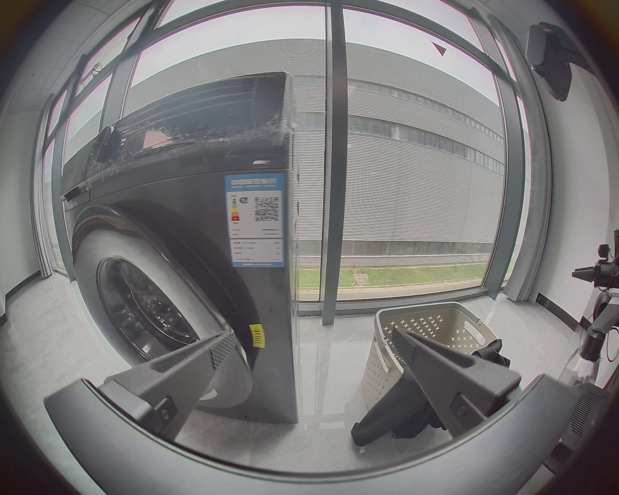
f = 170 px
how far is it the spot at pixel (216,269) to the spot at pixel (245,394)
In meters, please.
0.227 m.
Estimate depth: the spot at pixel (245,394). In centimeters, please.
21.8 cm.
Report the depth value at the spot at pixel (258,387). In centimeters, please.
28.8 cm.
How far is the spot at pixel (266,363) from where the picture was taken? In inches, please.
10.2 in.
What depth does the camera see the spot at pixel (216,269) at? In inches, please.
7.7 in.
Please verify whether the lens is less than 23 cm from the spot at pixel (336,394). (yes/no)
No.
